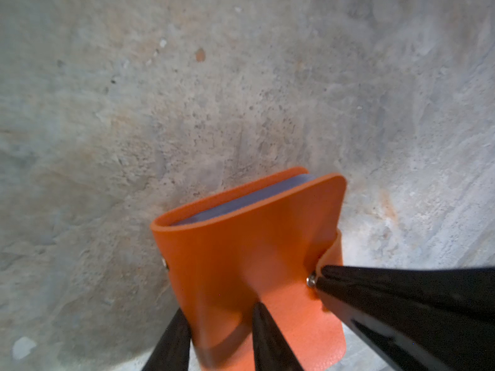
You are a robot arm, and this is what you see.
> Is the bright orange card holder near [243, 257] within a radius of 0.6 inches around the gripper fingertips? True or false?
false
